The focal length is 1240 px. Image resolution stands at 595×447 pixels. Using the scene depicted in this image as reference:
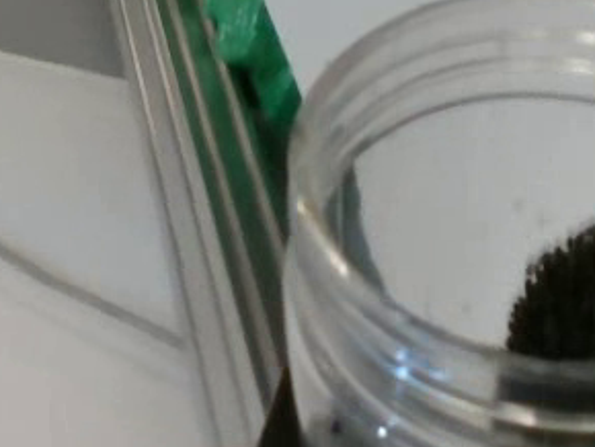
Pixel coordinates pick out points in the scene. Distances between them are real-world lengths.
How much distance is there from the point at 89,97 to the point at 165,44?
0.071 m

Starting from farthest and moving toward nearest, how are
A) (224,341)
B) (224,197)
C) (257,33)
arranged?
(257,33)
(224,197)
(224,341)

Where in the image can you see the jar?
(575, 308)

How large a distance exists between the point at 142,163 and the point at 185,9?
0.434 ft

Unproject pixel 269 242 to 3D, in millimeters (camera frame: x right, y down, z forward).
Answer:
(-17, 12, 766)

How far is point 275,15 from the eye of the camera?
27.75 inches

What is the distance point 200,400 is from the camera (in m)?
0.737

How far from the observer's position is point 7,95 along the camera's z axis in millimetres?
864

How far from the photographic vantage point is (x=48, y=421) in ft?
2.260

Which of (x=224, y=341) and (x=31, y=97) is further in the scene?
(x=31, y=97)

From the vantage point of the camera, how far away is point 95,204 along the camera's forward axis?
828mm

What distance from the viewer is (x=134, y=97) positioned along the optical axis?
0.914m

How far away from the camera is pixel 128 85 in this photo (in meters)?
0.939

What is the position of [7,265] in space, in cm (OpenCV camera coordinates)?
(-17.7, 2.6, 75.2)

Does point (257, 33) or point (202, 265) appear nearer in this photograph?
point (202, 265)

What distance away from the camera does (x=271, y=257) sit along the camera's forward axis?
29.69 inches

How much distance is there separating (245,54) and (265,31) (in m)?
0.023

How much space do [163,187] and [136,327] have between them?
11.2 centimetres
